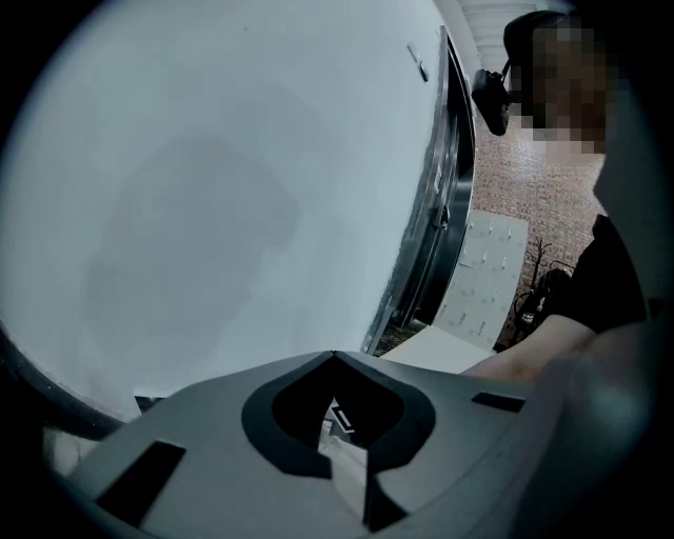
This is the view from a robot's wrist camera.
Question: Can you tell if point (x=256, y=156) is closer to the camera than point (x=288, y=159)? Return JSON.
Answer: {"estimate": true}

Question: From this vantage point, how far off is point (x=348, y=347)? In cm, please. No need to be exact. Return JSON.
Answer: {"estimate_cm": 46}

Question: Point (x=378, y=146) is how far from the camera? In cm, please. No need to be exact. Return JSON.
Answer: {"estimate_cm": 31}

Question: Identify whichever of point (x=214, y=277) and point (x=410, y=323) lies farther from the camera. Return JSON.
Answer: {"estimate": "point (x=410, y=323)"}

